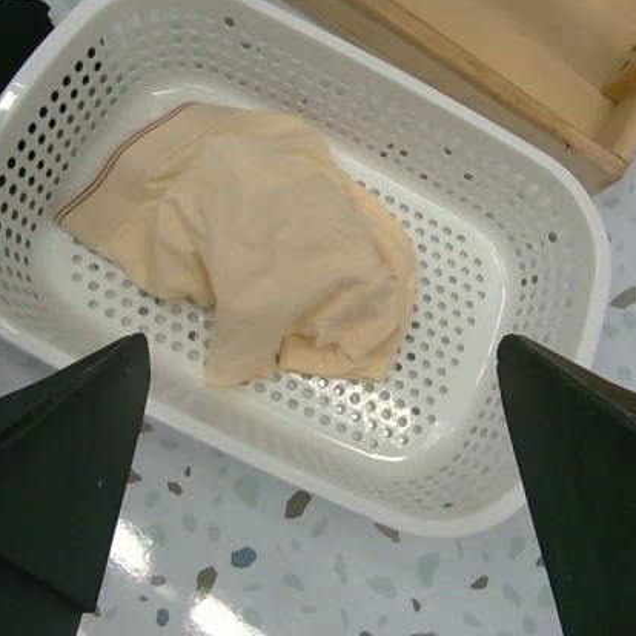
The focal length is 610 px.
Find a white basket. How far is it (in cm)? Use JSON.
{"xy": [410, 450], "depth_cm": 40.0}
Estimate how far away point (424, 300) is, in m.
0.426
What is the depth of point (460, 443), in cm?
39.7
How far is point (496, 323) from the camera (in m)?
0.429
